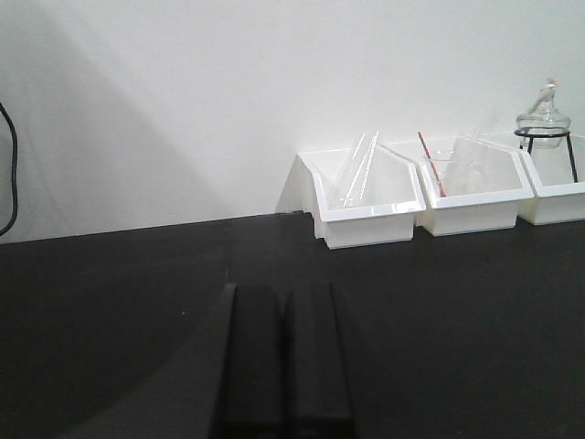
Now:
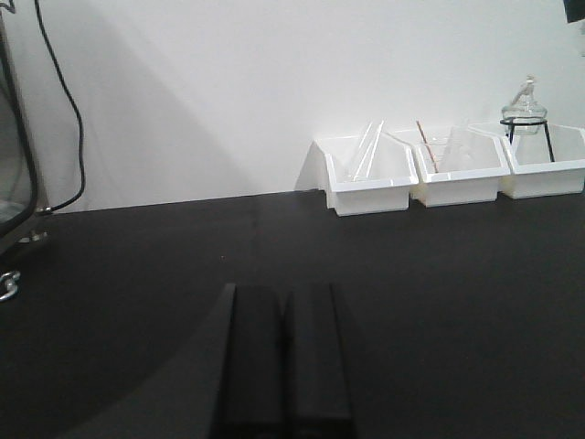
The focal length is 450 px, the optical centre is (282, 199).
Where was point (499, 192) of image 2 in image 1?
[518, 218]
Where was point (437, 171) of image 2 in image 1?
[444, 192]
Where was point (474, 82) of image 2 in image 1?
[481, 87]
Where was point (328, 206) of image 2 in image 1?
[317, 235]
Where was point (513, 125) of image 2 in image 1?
[531, 137]
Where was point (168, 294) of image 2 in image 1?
[106, 376]
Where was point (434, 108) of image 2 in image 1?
[436, 116]
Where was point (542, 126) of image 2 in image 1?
[564, 138]
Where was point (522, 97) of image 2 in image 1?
[542, 104]
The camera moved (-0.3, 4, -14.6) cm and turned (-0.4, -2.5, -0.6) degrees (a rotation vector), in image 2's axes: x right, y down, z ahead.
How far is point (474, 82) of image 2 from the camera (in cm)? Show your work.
Match in image 1: (481, 87)
Lens distortion: small
Without the rotation = (481, 87) rotated by (0.4, 2.5, 0.6) degrees = (507, 84)
Disparity in x = 507 − 474 = 33 px
Pixels from centre = 507 − 282 = 225 px
Depth = (focal length × move right − pixels from centre × move ahead) / disparity = (450 × (-0.3) − 225 × (-14.6)) / 33 = (-135 − (-3285)) / 33 = 3150 / 33 = 95.5 cm
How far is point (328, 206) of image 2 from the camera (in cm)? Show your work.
Match in image 1: (317, 235)
Lens distortion: small
Without the rotation = (317, 235) rotated by (0.4, 2.5, 0.6) degrees = (336, 232)
Disparity in y = 232 − 206 = 26 px
Pixels from centre = 232 − 199 = 33 px
Depth = (focal length × move down − pixels from centre × move ahead) / disparity = (450 × 4 − 33 × (-14.6)) / 26 = (1800 − (-481.8)) / 26 = 2281.8 / 26 = 87.8 cm
